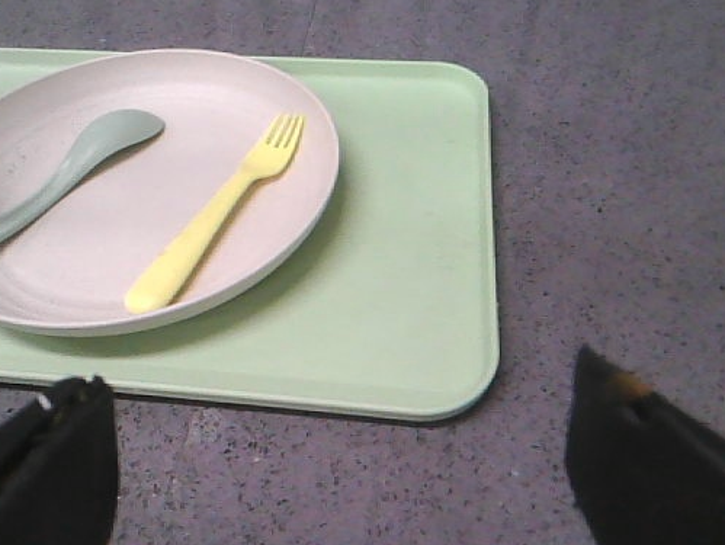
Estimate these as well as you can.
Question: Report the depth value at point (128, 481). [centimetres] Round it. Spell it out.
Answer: twenty-nine centimetres

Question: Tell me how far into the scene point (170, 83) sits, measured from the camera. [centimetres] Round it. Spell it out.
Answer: forty-five centimetres

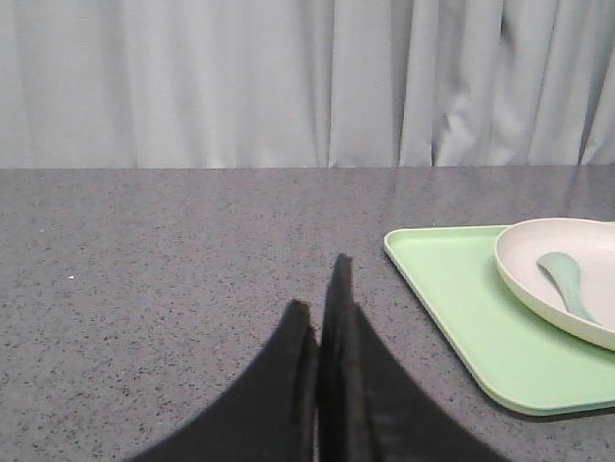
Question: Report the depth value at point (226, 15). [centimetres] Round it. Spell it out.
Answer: seventy centimetres

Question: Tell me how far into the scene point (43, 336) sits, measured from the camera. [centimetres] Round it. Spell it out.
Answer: forty-two centimetres

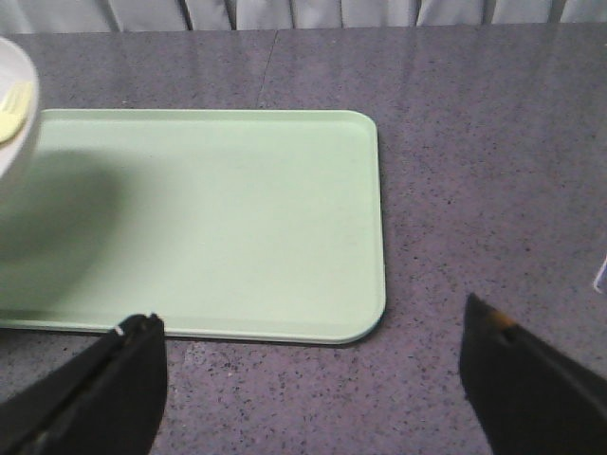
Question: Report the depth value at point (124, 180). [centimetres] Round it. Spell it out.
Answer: forty-three centimetres

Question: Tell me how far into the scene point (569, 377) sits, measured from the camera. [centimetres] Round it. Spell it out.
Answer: eight centimetres

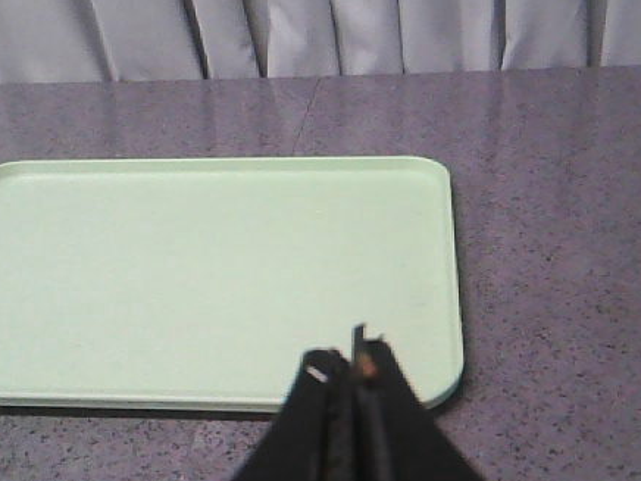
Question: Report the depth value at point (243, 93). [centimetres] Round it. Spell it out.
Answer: seventy-five centimetres

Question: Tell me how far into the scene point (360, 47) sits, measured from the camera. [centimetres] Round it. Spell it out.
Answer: seventy-seven centimetres

